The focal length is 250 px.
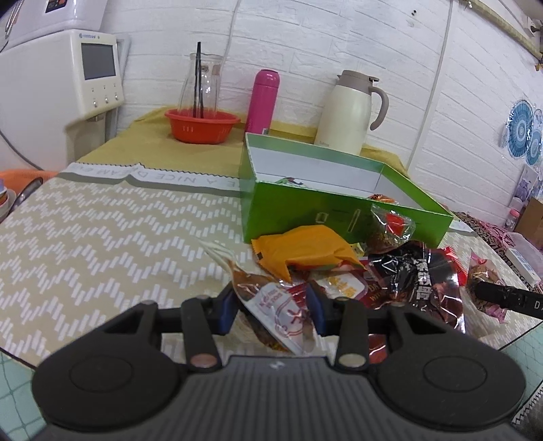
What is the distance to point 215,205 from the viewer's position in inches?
12.15

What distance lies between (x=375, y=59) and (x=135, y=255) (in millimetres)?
779

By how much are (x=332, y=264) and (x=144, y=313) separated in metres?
0.154

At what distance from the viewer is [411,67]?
61.2 cm

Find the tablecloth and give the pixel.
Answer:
[101,231]

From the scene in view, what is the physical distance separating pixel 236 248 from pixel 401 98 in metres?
0.743

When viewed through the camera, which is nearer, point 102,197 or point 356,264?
point 356,264

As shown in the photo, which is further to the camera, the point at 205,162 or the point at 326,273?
the point at 205,162

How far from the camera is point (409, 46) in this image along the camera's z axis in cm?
57.2

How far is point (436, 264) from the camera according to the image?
0.666 feet

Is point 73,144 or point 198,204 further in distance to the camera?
point 73,144

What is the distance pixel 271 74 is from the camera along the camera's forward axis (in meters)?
0.536

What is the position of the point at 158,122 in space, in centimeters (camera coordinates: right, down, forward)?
(-33.3, -28.4, 59.5)

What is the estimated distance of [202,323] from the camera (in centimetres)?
7.9

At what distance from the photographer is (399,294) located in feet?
0.625

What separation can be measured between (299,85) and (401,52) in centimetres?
36.1

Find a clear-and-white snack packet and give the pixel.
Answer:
[271,305]

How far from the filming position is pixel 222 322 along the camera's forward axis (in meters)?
0.097

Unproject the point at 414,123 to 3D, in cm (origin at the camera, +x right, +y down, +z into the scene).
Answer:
(45.6, -34.7, 71.8)
